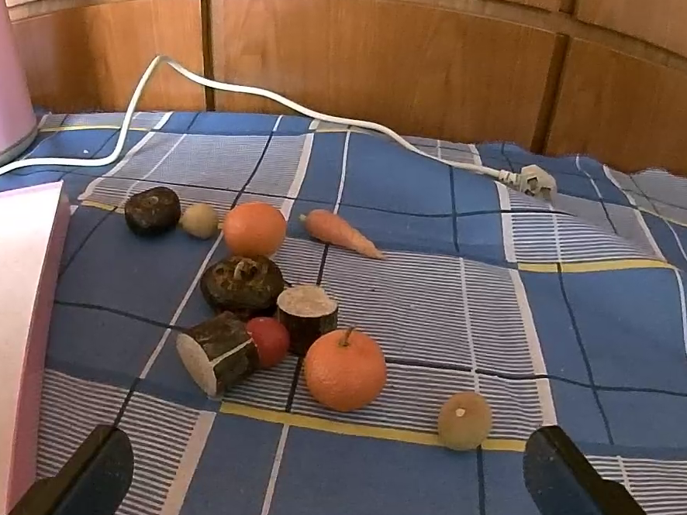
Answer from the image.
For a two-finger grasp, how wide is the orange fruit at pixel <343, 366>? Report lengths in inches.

1.4 inches

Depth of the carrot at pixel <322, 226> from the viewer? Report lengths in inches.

12.6 inches

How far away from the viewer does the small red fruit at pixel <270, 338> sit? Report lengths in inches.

9.0 inches

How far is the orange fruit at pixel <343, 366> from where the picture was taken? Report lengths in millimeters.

205 millimeters

